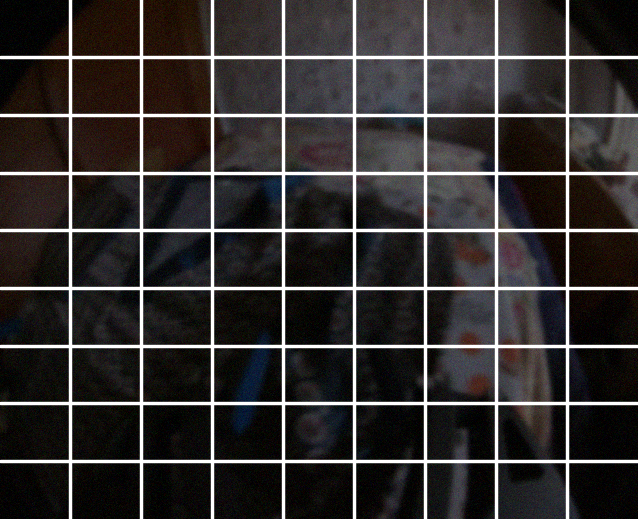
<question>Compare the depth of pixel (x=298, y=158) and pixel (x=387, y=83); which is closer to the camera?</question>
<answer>Pixel (x=298, y=158) and pixel (x=387, y=83) differ in depth, and the closer of them is pixel (x=298, y=158).</answer>
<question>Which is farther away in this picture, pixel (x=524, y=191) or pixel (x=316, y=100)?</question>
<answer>From the camera's viewpoint, the farther of pixel (x=524, y=191) and pixel (x=316, y=100) is pixel (x=316, y=100).</answer>
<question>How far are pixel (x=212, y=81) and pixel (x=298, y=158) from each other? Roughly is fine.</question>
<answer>The direct distance between pixel (x=212, y=81) and pixel (x=298, y=158) works out to 1.6m.</answer>
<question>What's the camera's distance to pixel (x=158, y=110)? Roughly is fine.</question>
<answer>In camera coordinates, pixel (x=158, y=110) has a depth of 0.8m.</answer>
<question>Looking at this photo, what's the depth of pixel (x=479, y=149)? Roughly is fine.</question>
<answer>In this image, the depth of pixel (x=479, y=149) is roughly 1.5m.</answer>
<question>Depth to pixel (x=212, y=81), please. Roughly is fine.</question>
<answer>Seen from the camera, pixel (x=212, y=81) lies at a depth of 1.5m.</answer>
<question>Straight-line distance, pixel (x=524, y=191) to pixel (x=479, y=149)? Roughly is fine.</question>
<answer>The direct distance between pixel (x=524, y=191) and pixel (x=479, y=149) works out to 0.6m.</answer>
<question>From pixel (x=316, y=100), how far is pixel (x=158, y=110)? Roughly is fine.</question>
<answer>The distance from pixel (x=316, y=100) to pixel (x=158, y=110) is 1.3m.</answer>
